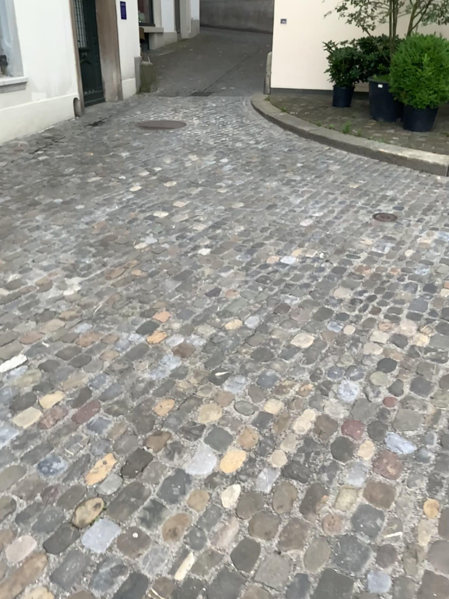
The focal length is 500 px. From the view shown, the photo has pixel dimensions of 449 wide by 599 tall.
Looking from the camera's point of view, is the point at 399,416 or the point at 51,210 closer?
the point at 399,416

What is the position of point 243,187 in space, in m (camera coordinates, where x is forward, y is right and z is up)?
(4.50, 0.18, 0.95)

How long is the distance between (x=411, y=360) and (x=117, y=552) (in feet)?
4.96

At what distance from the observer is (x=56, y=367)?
224cm

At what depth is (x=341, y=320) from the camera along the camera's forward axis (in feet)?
8.54

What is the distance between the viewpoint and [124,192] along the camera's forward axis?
4.39 m

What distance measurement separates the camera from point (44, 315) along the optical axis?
262cm

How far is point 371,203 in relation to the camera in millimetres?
4152

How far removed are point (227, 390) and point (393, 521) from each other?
0.81 metres

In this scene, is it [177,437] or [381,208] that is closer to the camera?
[177,437]

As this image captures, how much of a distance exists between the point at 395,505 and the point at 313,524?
29cm

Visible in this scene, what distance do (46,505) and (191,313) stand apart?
4.06 ft

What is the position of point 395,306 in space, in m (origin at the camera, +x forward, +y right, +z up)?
(2.72, 0.93, -0.07)

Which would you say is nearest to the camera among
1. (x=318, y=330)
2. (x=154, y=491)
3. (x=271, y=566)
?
(x=271, y=566)

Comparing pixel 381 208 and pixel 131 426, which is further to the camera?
pixel 381 208

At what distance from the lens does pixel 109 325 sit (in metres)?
2.53

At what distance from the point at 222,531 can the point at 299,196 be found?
3.21m

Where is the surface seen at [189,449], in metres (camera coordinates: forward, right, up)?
(1.83, -0.12, -0.57)

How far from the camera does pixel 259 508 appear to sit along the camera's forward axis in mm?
1616

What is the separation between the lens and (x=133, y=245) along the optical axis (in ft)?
11.1

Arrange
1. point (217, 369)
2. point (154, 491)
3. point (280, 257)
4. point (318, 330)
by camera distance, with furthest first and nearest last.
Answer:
point (280, 257), point (318, 330), point (217, 369), point (154, 491)

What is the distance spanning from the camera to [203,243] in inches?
135

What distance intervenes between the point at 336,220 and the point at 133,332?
6.64 feet
